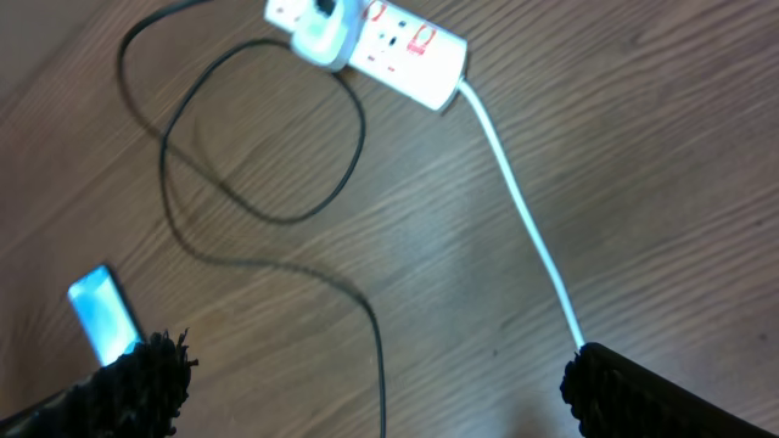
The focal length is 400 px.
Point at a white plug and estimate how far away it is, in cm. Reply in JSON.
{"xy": [329, 28], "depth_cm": 33.9}
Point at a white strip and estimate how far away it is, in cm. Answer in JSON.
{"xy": [466, 90], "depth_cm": 35.5}
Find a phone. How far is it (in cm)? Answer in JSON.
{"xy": [95, 296], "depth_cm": 49.4}
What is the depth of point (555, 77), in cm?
34.9
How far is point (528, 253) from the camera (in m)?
0.365
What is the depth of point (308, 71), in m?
0.408
